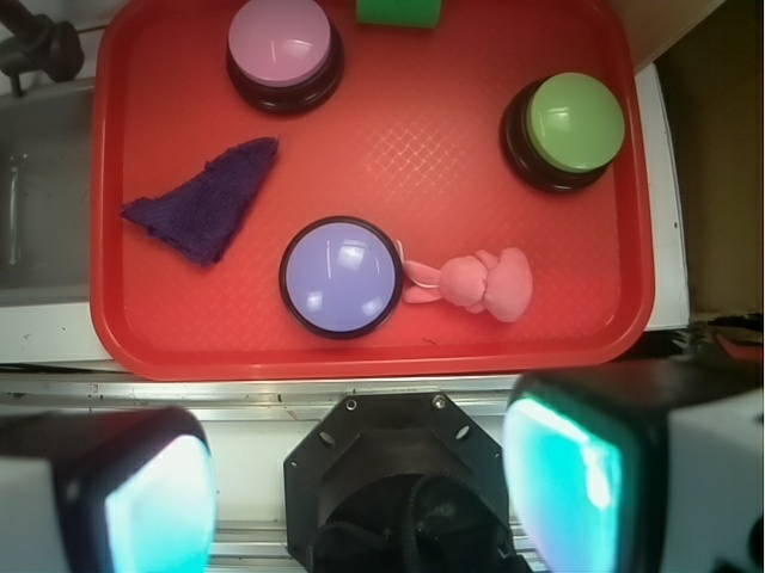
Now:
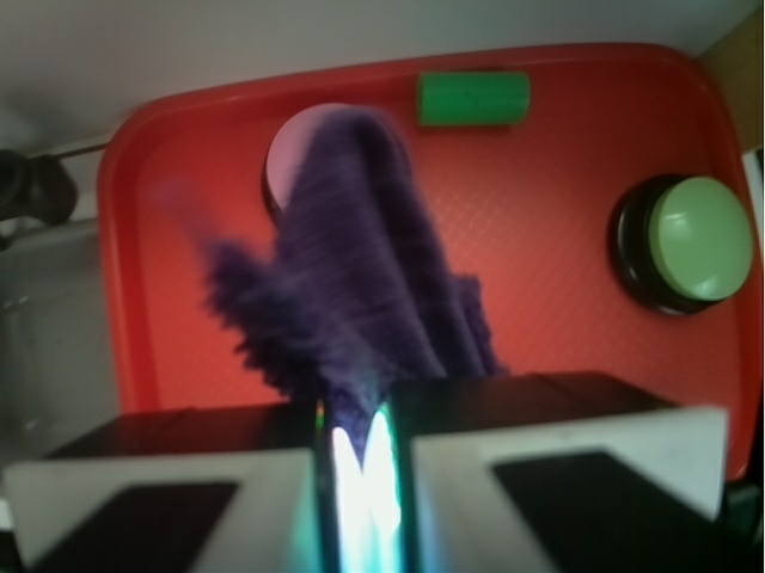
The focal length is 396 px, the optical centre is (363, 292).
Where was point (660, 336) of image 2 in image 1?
[550, 217]
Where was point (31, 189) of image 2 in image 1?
[58, 42]
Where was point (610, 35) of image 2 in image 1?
out of view
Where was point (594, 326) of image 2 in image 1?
[493, 200]
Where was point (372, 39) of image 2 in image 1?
out of view
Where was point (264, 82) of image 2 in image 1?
out of view
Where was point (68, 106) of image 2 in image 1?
out of view
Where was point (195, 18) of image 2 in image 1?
out of view
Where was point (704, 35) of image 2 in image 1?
out of view
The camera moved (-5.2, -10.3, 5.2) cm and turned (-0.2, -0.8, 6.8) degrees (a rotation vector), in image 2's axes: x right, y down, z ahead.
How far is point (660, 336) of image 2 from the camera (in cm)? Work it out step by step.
In image 1: (550, 217)
Lens distortion: too large to triangulate
Estimated depth ≈ 24.2 cm
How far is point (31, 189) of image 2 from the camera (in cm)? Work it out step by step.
In image 1: (58, 42)
Lens distortion: too large to triangulate
Estimated depth ≈ 22.8 cm
